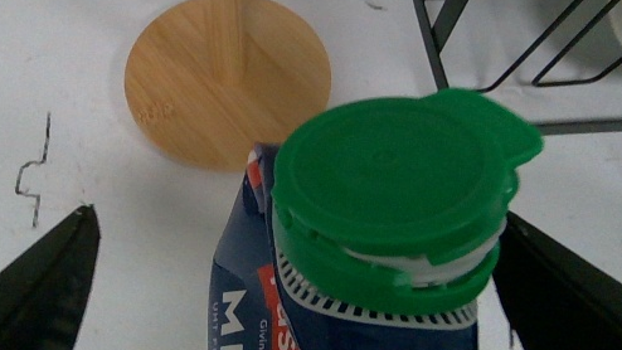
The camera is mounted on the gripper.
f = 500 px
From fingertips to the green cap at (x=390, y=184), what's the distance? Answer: My estimate: 4.3 centimetres.
